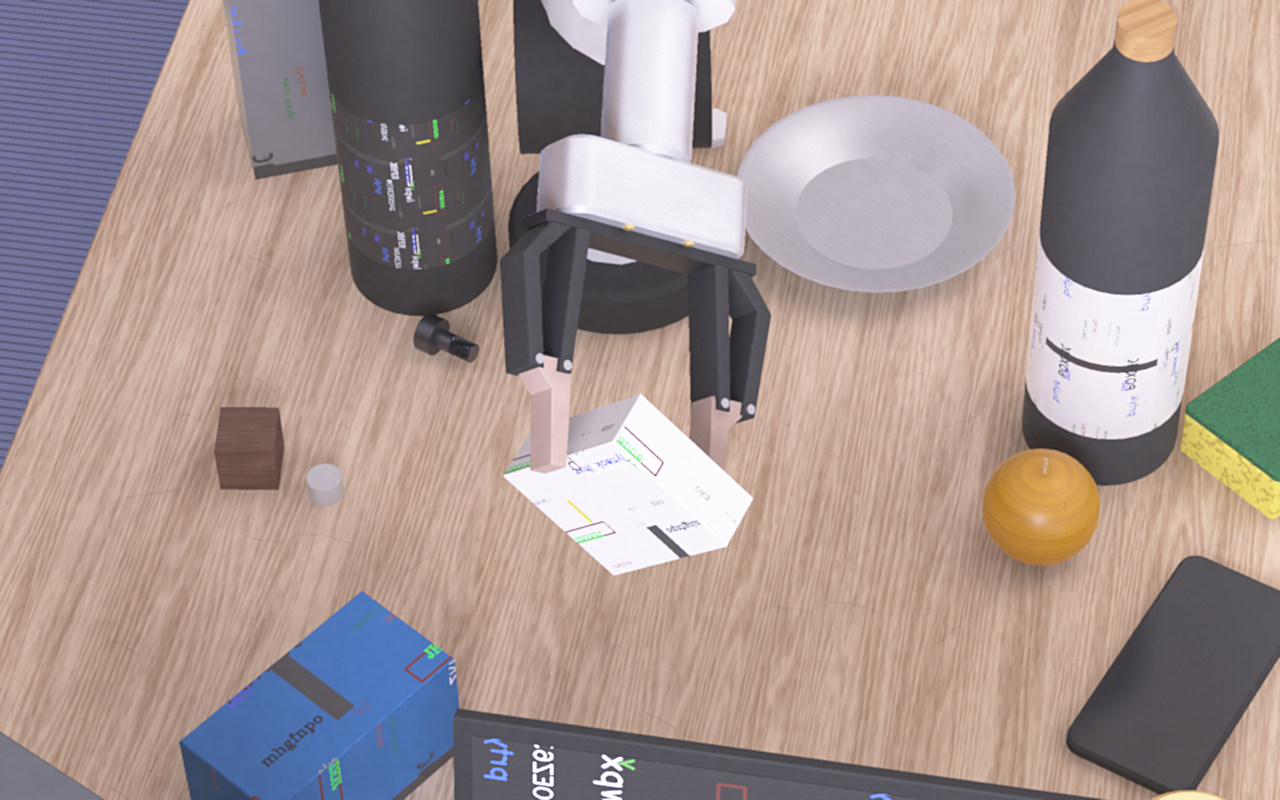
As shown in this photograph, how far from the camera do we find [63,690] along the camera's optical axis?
1864 millimetres

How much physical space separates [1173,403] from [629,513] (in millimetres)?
462

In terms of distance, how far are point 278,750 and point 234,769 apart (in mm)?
24

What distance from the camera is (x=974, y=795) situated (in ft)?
5.15

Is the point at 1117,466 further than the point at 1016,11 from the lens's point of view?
No

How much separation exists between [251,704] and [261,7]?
0.47m

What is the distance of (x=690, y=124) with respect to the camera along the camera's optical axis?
1.62 metres

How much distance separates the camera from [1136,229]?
179.2cm

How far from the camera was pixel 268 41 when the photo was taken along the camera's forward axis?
6.699ft

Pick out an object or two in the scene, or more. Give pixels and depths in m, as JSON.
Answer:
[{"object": "bolt", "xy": [440, 338], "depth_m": 2.008}, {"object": "plate", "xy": [876, 193], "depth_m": 2.097}]

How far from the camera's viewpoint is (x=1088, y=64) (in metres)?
2.17

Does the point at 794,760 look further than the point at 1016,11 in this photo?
No

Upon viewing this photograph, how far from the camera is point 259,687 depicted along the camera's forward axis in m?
1.76

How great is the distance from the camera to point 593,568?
191.3 cm

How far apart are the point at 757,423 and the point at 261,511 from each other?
0.29 metres

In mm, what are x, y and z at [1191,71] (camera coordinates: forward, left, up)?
(2168, -345, 205)

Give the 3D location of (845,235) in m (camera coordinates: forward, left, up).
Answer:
(2.074, -0.123, 0.098)
